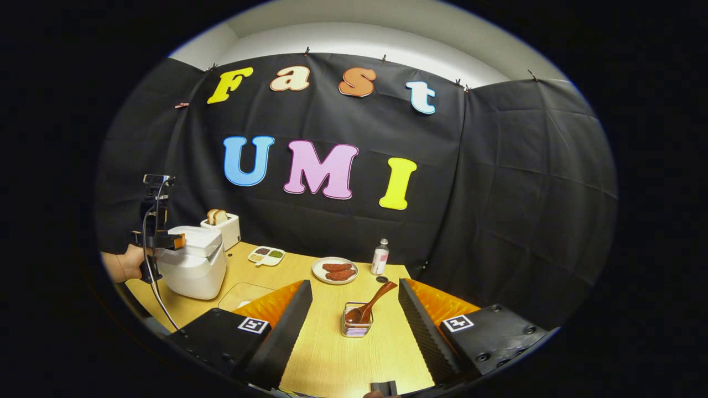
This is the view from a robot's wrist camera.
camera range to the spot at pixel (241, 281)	52.2 cm
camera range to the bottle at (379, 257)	70.7 cm
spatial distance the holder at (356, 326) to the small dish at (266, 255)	58.9 cm
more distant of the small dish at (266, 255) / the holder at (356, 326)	the small dish
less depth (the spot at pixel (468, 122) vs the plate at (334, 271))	the plate at (334, 271)
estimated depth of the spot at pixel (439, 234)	99.9 cm
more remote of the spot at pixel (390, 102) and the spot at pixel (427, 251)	the spot at pixel (427, 251)
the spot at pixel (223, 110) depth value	70.9 cm
